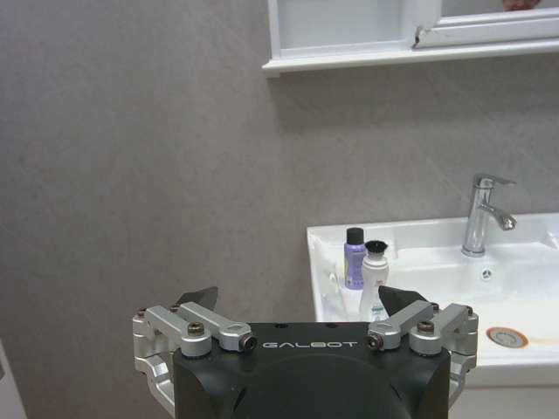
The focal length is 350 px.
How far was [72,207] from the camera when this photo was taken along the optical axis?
892 millimetres

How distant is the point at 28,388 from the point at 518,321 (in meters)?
1.393

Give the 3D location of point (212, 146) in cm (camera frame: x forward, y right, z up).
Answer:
(83.7, -16.5, 16.4)

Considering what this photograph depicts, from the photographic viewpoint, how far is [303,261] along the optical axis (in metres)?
0.915

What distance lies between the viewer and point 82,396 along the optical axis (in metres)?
1.082

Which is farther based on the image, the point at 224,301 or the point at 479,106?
the point at 224,301

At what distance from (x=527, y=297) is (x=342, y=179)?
493 mm

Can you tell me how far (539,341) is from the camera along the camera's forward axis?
0.697m

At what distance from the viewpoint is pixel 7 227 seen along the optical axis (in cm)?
91.4

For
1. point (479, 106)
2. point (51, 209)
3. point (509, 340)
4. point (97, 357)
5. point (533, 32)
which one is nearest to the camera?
point (533, 32)

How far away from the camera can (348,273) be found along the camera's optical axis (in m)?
0.697

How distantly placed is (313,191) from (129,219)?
1.583 feet

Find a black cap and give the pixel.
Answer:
[376, 247]

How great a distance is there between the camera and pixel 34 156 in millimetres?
856

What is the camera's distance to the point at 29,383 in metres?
1.070

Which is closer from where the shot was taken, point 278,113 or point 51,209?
point 278,113

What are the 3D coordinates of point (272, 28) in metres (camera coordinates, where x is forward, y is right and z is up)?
(0.671, -0.015, 0.363)

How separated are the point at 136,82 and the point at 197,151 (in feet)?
0.683
